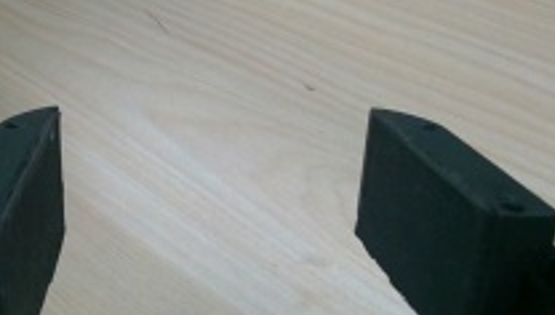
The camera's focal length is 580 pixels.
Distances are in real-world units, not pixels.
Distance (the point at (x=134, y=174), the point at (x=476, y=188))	181 mm
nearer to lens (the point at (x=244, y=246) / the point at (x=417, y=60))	The point at (x=244, y=246)
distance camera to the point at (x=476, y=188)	82 mm
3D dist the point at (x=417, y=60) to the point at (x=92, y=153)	164 mm
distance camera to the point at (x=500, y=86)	291 mm
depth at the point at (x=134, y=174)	241 mm
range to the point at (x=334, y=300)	217 mm
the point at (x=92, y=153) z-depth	246 mm
